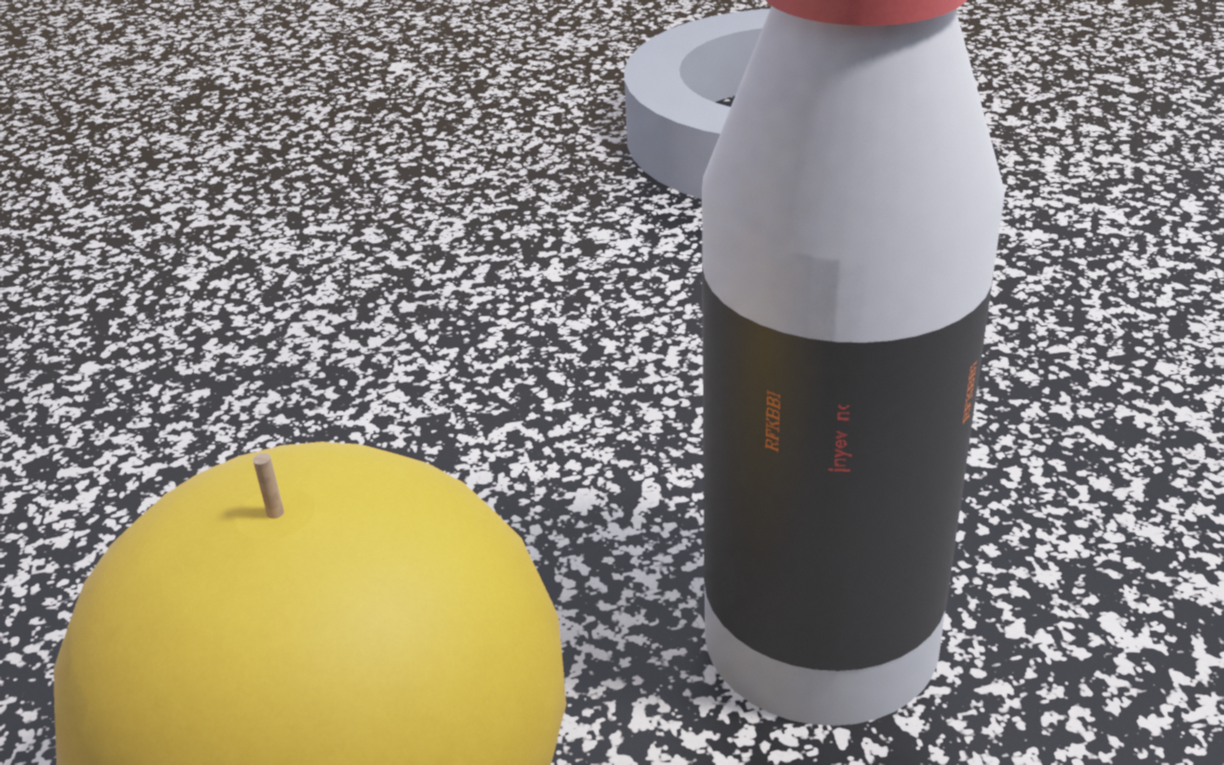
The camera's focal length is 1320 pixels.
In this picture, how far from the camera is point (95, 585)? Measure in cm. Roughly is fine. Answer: 20
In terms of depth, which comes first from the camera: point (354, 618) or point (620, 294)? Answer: point (354, 618)
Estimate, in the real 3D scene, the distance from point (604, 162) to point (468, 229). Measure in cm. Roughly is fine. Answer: 6
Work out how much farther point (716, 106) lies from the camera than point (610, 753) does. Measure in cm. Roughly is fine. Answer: 18
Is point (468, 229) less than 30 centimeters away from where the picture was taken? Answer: no
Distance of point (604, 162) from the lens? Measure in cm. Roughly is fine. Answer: 45
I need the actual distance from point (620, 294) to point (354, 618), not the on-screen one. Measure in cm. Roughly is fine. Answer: 21
